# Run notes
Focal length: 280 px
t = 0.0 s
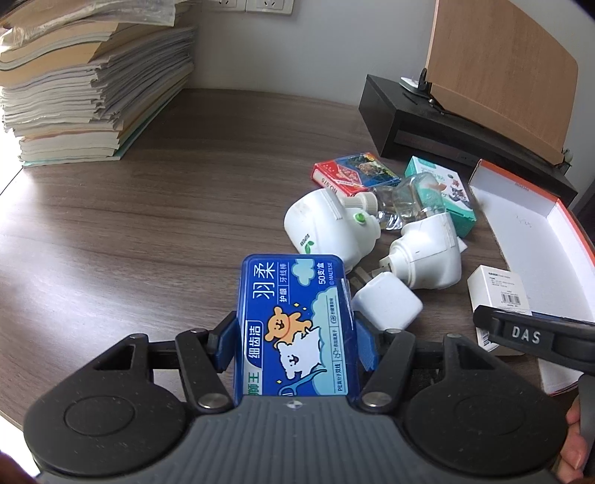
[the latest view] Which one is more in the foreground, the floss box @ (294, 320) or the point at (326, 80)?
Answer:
the floss box @ (294, 320)
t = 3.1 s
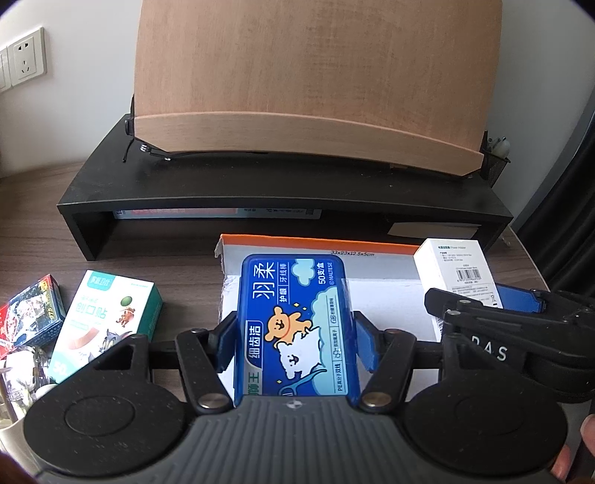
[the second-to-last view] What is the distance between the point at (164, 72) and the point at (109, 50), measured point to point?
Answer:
~142 millimetres
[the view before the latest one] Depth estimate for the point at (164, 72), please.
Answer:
~321 millimetres
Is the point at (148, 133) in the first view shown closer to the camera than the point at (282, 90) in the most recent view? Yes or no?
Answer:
no
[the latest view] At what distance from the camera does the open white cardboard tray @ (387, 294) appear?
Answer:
~251 millimetres
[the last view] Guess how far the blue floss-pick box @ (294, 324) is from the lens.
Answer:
~129 millimetres
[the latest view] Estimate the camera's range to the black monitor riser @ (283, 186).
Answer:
~218 millimetres
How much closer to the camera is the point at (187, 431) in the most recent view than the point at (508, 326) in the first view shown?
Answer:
99 millimetres
